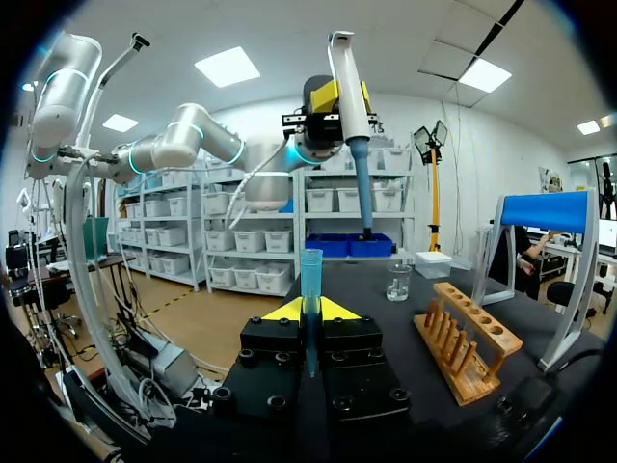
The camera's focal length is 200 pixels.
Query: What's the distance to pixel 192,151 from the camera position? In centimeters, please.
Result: I'd estimate 45.8 centimeters.
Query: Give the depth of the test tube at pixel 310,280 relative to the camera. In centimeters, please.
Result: The camera is 10.1 centimeters from the test tube at pixel 310,280.
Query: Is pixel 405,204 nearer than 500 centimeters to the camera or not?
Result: yes
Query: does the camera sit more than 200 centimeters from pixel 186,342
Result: no
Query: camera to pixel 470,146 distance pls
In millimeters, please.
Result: The camera is 2112 millimeters from pixel 470,146.
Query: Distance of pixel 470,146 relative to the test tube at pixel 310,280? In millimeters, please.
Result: roughly 3268 millimeters
